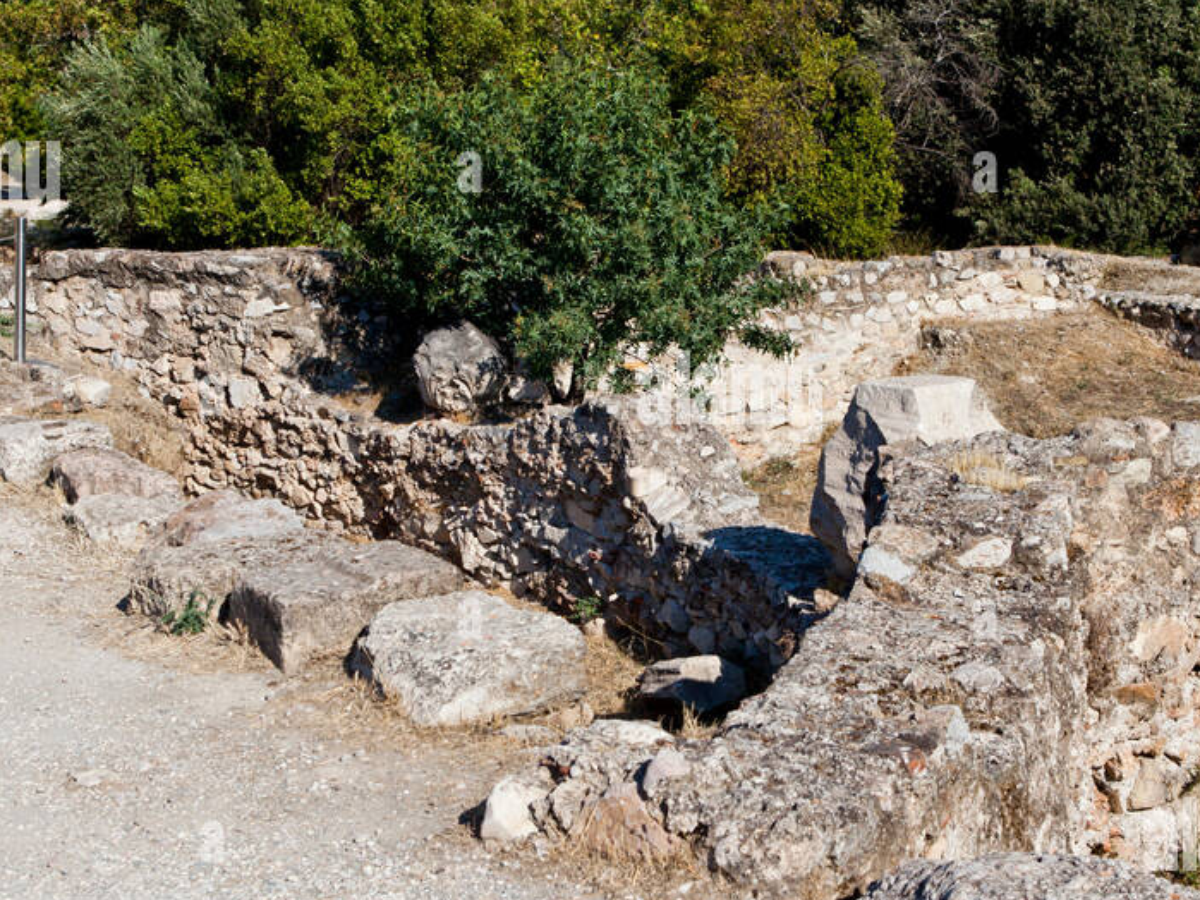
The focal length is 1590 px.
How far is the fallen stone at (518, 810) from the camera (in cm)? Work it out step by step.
Opposite edges: (514, 775), (514, 841)
Real span ~ 21.8 cm
Span in pixels = 841 - 775 = 66 px
Depth = focal length * real span / span in pixels = 1590 * 21.8 / 66 = 525.2 cm
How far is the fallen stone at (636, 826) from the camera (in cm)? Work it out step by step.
Opposite edges: (609, 788), (669, 860)
Real span ~ 28.6 cm
Span in pixels = sqrt((669 - 609)**2 + (860 - 788)**2) = 94 px
Depth = focal length * real span / span in pixels = 1590 * 28.6 / 94 = 483.8 cm
